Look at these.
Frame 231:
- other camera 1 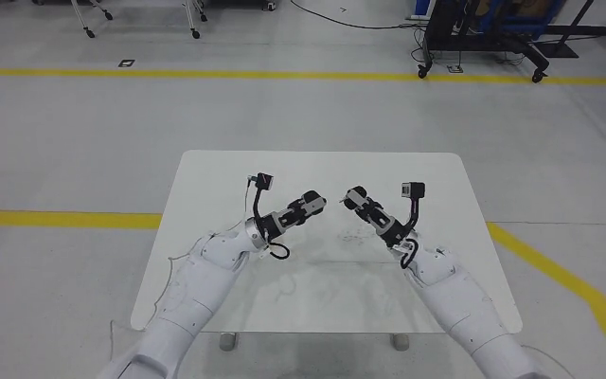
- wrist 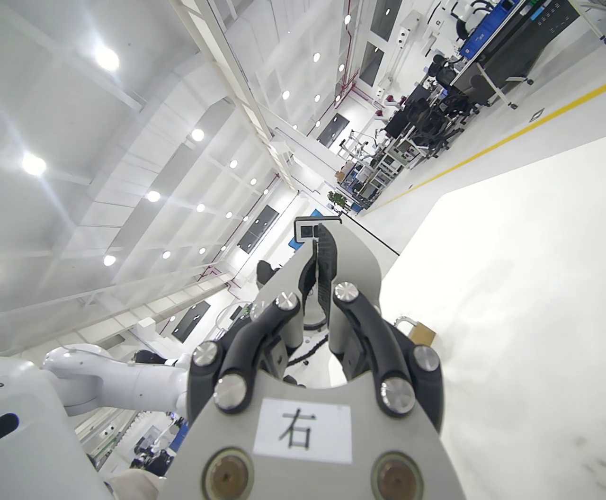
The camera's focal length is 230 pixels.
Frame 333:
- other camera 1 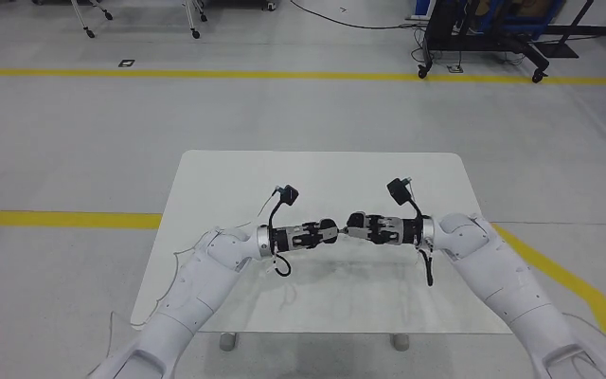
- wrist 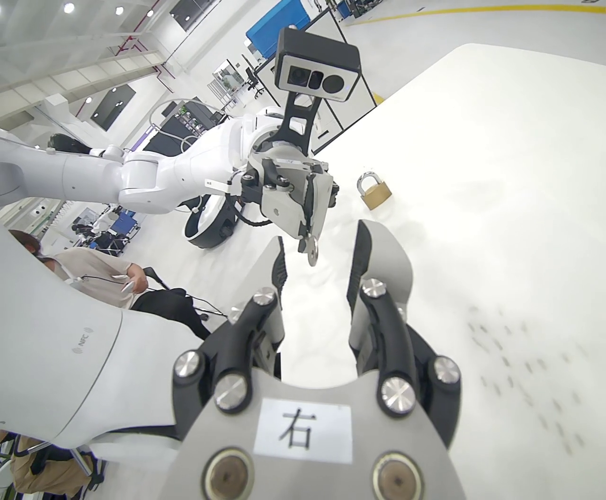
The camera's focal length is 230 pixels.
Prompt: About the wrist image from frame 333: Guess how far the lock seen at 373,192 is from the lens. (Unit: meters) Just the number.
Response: 0.36

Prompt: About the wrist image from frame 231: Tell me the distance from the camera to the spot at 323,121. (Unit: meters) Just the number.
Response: 6.23

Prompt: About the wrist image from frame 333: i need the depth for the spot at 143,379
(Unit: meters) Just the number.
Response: 0.33

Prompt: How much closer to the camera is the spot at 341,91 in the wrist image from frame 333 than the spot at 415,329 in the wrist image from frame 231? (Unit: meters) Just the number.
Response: 0.15

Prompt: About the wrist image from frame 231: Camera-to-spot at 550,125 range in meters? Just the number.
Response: 1.67

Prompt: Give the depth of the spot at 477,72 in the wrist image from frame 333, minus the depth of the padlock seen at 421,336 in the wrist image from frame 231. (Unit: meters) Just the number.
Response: 0.06

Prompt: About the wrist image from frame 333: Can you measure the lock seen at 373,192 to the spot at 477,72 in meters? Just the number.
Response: 0.31

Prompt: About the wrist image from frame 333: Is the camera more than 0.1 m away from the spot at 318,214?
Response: Yep

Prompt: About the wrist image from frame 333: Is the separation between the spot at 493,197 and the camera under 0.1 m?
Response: Nope

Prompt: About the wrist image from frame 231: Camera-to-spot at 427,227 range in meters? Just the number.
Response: 0.61

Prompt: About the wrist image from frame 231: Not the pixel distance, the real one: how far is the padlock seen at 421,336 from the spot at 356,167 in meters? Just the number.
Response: 5.98

